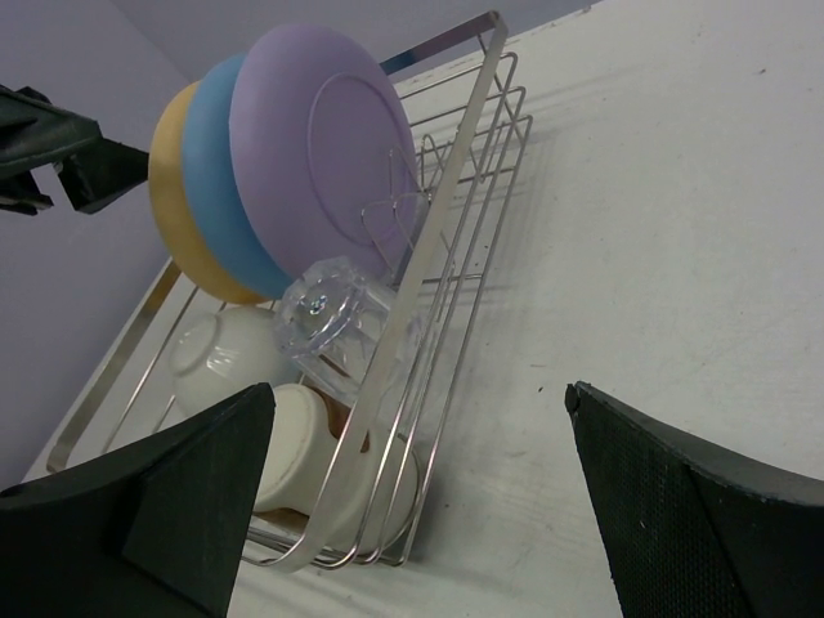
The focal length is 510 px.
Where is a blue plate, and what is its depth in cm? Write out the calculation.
Pixel: (219, 213)
Edge pixels: (204, 77), (249, 287)
Size in pixels = √((249 - 204)² + (287 - 77)²) = 215 px
Real size ≈ 14.9 cm
Distance = focal length × real size / size in pixels = 510 × 14.9 / 215 = 35.3 cm
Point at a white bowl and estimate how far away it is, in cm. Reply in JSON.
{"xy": [227, 353], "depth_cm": 38.2}
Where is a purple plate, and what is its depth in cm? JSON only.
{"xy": [318, 121], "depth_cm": 32.9}
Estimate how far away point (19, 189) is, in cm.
35.2
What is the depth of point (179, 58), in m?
0.864
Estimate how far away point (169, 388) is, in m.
0.578
